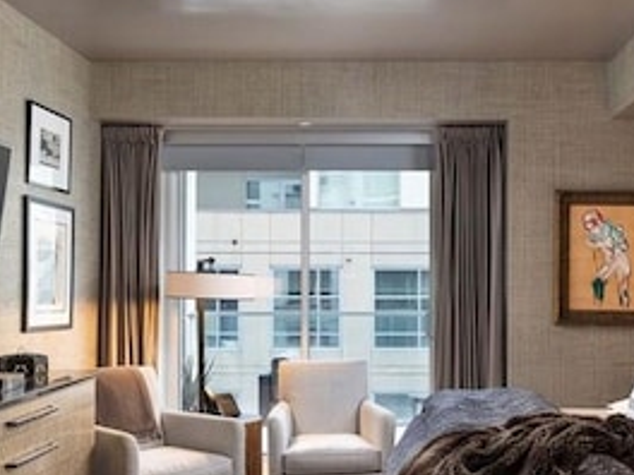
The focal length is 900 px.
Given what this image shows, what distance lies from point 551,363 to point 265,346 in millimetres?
2003

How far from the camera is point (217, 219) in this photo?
6393mm

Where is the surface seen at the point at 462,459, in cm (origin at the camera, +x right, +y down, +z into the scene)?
(47, 72, 284)

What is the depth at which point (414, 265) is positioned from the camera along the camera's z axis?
6185 millimetres

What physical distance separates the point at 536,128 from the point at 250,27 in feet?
6.19

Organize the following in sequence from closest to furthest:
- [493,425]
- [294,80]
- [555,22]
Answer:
[493,425]
[555,22]
[294,80]

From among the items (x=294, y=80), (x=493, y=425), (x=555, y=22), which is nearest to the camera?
(x=493, y=425)

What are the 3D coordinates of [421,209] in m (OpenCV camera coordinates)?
(0.73, -0.19, 6.18)

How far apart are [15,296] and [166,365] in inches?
64.8

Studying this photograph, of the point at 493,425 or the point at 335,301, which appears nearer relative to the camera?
the point at 493,425

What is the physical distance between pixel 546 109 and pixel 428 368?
1.89 meters

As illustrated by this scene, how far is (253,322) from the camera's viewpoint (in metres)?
6.37

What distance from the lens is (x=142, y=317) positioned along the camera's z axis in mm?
5968

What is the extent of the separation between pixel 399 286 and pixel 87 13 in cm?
263

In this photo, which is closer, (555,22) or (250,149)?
(555,22)

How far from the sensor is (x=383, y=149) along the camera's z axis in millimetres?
6155

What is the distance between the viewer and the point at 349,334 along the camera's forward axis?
626cm

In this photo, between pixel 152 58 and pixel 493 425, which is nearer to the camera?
pixel 493 425

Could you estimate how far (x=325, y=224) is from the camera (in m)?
6.28

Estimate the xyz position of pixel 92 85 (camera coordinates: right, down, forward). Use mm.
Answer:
(-1416, -967, 6038)

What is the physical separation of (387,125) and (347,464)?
2297 mm

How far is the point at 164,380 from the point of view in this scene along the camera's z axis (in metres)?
6.29

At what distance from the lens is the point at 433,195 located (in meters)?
5.87
